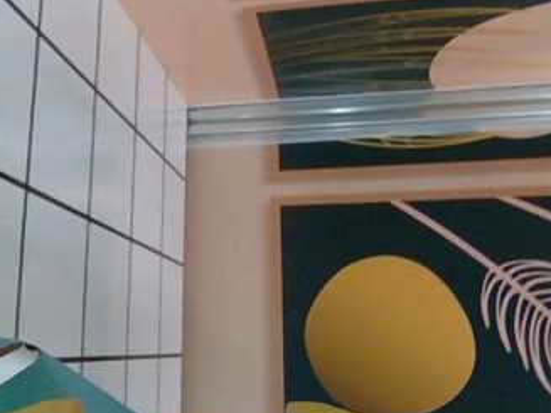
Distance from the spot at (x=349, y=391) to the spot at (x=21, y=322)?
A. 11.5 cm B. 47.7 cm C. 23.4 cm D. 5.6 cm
B.

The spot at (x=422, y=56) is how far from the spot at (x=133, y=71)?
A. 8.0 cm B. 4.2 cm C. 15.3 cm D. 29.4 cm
D.

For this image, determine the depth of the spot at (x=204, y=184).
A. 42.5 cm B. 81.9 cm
B.

